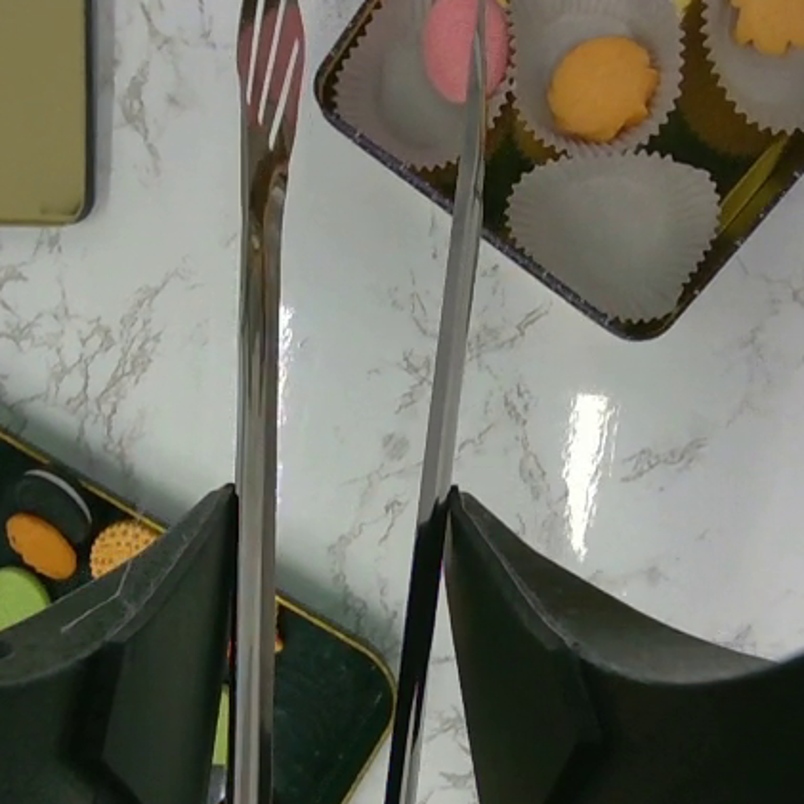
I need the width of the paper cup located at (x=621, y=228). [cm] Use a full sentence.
Width-wise, the paper cup located at (x=621, y=228) comes in at 7.6 cm.

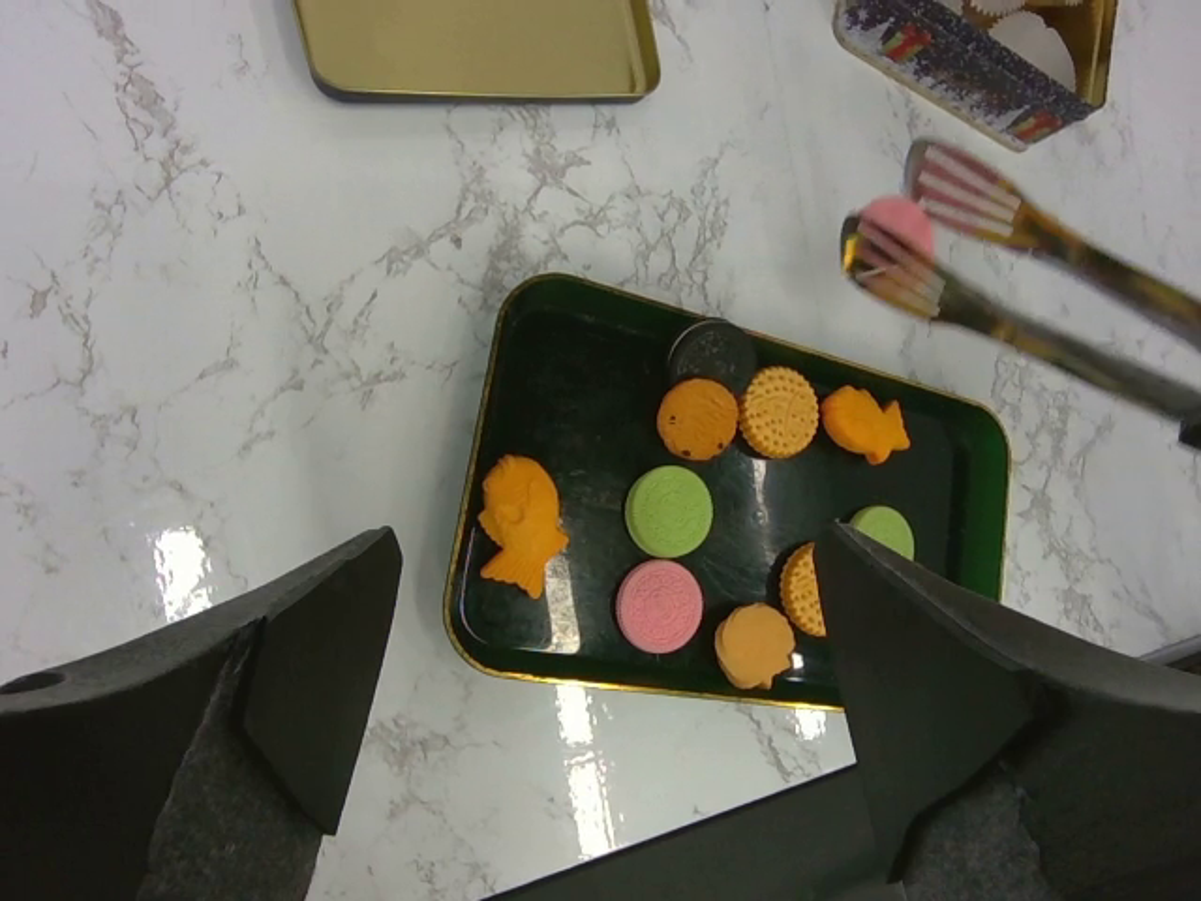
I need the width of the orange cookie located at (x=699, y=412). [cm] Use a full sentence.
Width-wise, the orange cookie located at (x=699, y=412) comes in at 4.1 cm.

